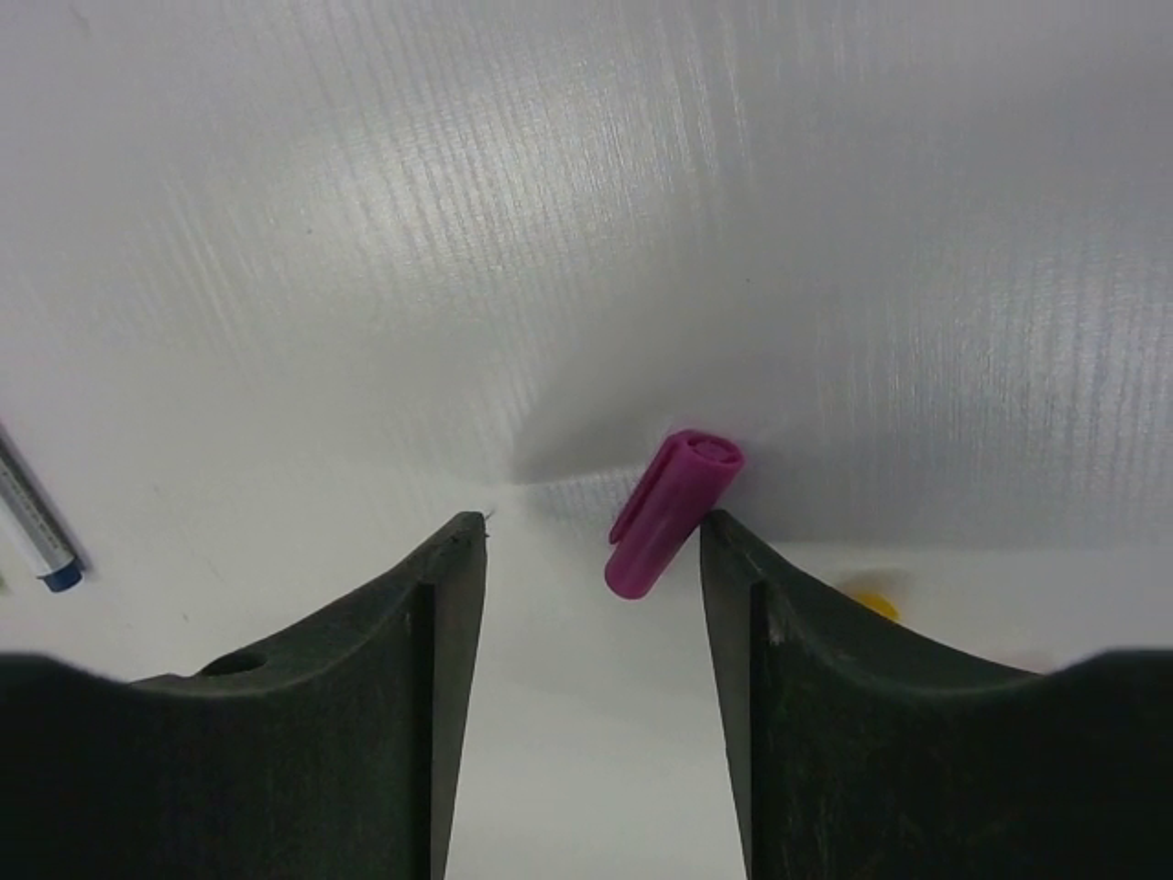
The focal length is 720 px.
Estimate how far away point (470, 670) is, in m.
0.127
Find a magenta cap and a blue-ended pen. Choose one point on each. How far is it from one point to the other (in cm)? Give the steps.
Magenta cap: pixel (669, 514), depth ≈ 14.2 cm
Blue-ended pen: pixel (37, 523), depth ≈ 20.8 cm
Difference across the image ≈ 17.9 cm
Depth difference = 20.8 - 14.2 = 6.6 cm
Distance = √(difference across the image² + depth difference²) = √(17.9² + 6.6²) = 19.1 cm
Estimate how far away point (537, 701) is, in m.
0.193
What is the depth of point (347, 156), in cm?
13.2
